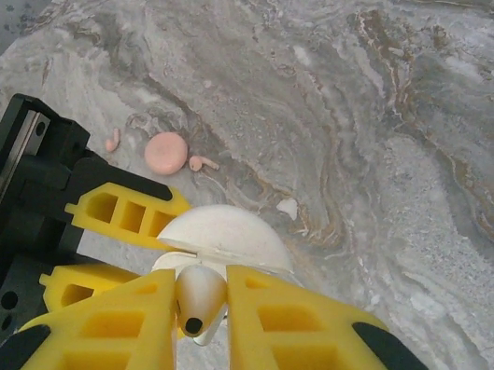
is the pink round disc @ 165,152 over 1.4 in wide
a. Yes b. No
Answer: a. Yes
The pink round disc @ 165,152 — depth?
a. 69.8 in b. 33.2 in c. 15.8 in d. 146.6 in
Answer: c. 15.8 in
Looking at this photo, what's the depth of the white fleck @ 288,205?
a. 30.2 in b. 65.1 in c. 6.5 in d. 14.0 in
Answer: d. 14.0 in
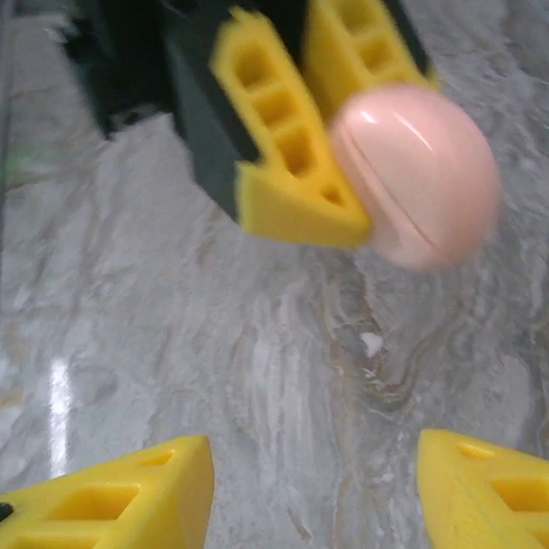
is the pink earbud @ 414,157 over 2.2 in wide
a. No b. Yes
Answer: a. No
The pink earbud @ 414,157 — depth?
a. 2.7 in b. 4.1 in
Answer: b. 4.1 in
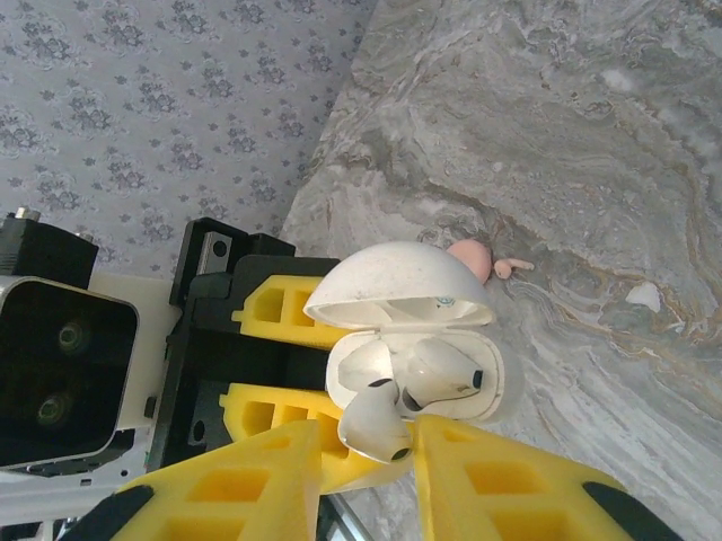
The charging case @ 399,293 — depth?
a. 3.5 in b. 6.5 in
Answer: a. 3.5 in
